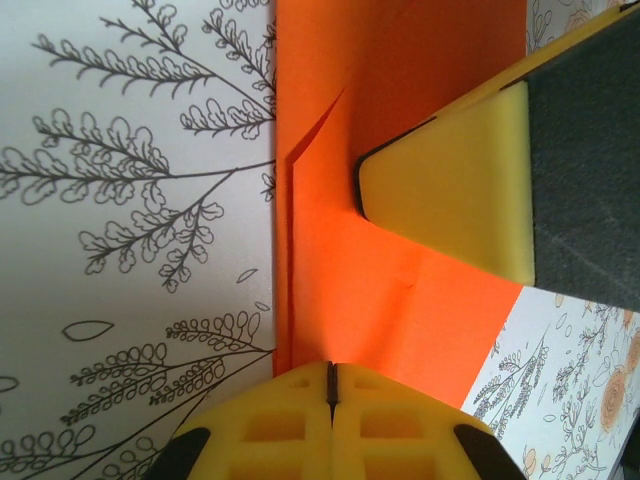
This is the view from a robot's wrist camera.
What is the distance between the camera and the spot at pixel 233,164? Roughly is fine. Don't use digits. three inches
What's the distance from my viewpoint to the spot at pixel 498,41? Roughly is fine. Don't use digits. five inches
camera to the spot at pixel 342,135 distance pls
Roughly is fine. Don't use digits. four inches
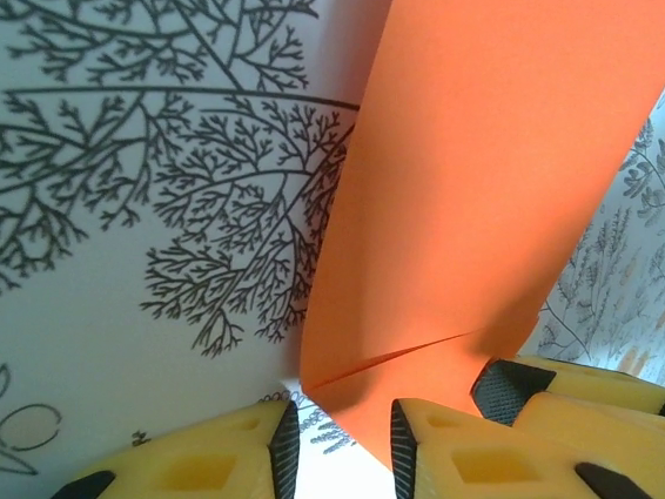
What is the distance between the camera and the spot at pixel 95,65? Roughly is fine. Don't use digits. two inches
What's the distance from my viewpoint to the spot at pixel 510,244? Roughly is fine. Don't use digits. five inches
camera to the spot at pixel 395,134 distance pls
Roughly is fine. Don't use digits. three inches
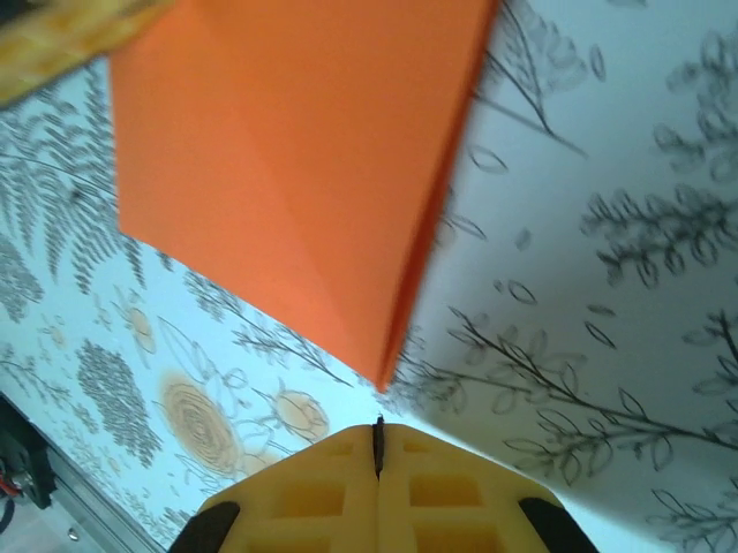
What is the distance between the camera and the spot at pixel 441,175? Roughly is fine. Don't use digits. three inches
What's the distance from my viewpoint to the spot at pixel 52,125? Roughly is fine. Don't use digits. six inches
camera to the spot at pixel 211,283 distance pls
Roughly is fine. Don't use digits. five inches
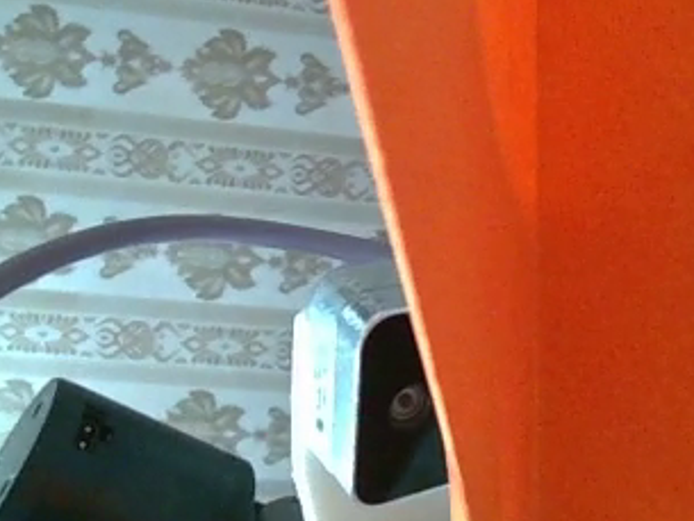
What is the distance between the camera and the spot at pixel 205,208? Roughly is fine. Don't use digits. twenty-eight inches
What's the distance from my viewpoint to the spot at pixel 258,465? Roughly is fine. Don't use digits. twenty-nine inches
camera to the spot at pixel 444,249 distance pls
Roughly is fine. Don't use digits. three inches
